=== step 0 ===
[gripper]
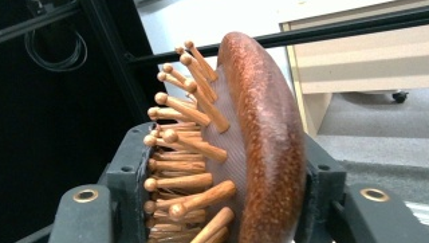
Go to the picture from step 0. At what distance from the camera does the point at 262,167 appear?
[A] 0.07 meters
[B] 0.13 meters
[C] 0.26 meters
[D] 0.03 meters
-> [A] 0.07 meters
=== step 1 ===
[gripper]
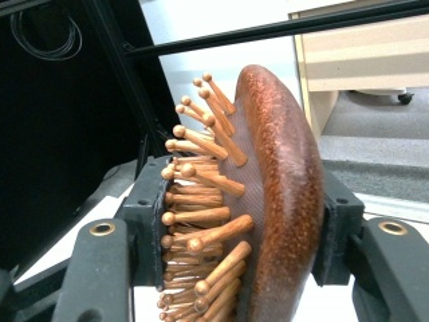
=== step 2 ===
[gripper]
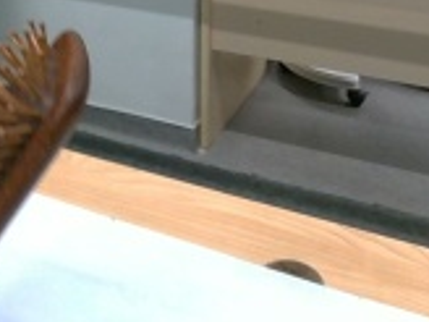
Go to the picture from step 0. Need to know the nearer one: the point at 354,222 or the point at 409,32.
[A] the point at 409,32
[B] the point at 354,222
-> [B] the point at 354,222
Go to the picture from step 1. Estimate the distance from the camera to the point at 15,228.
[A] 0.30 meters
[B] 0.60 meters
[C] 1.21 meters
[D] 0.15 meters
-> [C] 1.21 meters
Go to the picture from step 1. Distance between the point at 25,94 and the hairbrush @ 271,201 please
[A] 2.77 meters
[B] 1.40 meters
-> [B] 1.40 meters
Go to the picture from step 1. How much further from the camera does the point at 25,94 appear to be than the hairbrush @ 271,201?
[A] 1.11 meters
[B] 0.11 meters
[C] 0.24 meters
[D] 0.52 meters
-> [A] 1.11 meters
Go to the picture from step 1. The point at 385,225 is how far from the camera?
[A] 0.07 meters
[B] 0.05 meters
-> [A] 0.07 meters
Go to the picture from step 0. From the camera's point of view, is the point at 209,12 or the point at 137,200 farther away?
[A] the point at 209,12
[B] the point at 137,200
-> [A] the point at 209,12
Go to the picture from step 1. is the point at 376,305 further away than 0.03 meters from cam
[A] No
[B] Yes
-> [B] Yes
